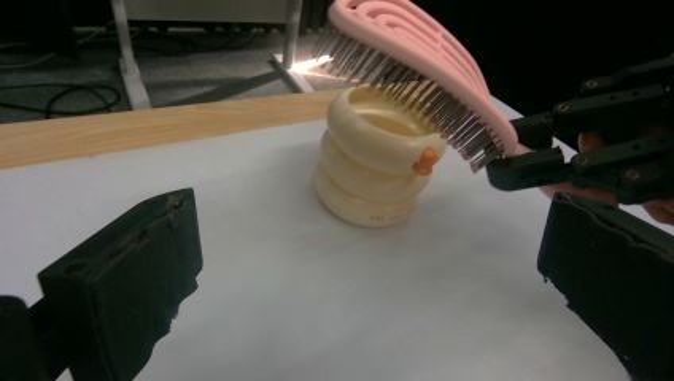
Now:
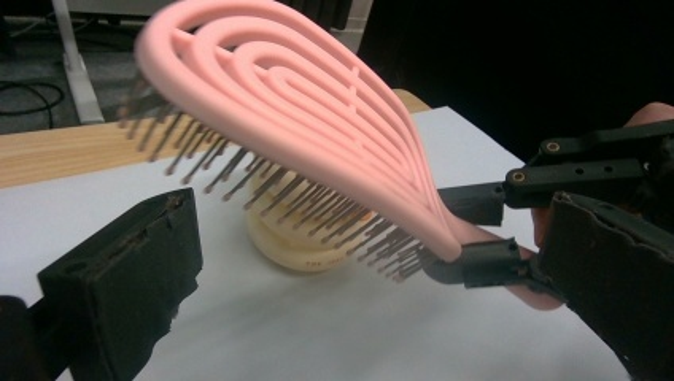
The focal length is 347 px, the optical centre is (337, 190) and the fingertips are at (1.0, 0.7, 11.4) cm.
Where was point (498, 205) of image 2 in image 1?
[547, 129]
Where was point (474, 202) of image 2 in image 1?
[527, 128]
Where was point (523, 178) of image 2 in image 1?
[567, 108]
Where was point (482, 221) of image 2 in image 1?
[535, 146]
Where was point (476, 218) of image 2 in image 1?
[530, 143]
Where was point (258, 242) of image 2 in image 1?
[325, 197]
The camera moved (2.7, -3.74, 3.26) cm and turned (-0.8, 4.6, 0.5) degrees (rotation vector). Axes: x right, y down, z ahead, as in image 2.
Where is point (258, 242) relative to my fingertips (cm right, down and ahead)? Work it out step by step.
Same point in image 1: (325, 197)
Lens distortion: small
Corrected for the turn = (325, 197) rotated by (0.8, -4.6, -0.5) degrees = (297, 192)
Shift in y = 192 - 242 = -50 px
Pixels from centre = 192 - 190 = 2 px
Depth = (focal length * move down - pixels from centre * move ahead) / shift = (347 * (-3.74) - 2 * 3.26) / (-50) = (-1297.78 - 6.52) / (-50) = -1304.3 / (-50) = 26.1 cm
Right of the camera = (x - centre x) * depth / focal length = (258 - 337) * 26.1 / 347 = -5.9 cm
Down from the camera = (y - centre y) * depth / focal length = (242 - 190) * 26.1 / 347 = 3.9 cm
Offset = (right, down, depth) - fingertips = (-5.9, 3.9, 26.1) - (1.0, 0.7, 11.4) = (-6.9, 3.2, 14.7) cm
Between the fingers? no
